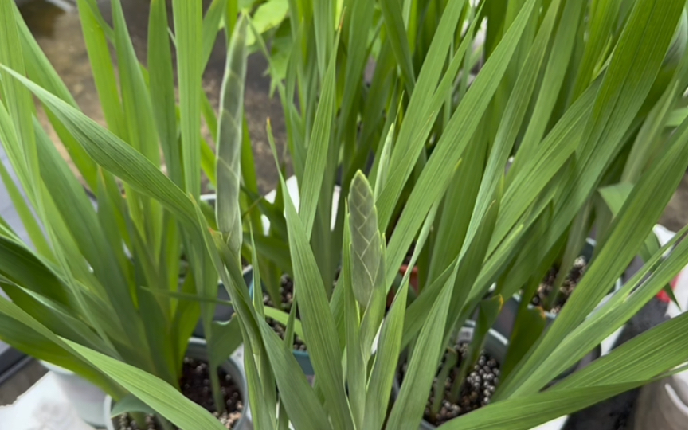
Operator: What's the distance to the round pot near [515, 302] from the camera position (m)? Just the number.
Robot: 0.854
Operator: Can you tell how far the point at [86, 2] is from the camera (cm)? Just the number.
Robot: 65.6
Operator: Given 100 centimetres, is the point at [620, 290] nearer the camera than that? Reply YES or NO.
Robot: YES
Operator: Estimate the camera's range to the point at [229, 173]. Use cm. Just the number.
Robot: 46.5
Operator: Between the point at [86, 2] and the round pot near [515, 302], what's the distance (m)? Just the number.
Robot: 0.516
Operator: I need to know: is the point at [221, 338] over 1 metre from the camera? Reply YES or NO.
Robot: NO
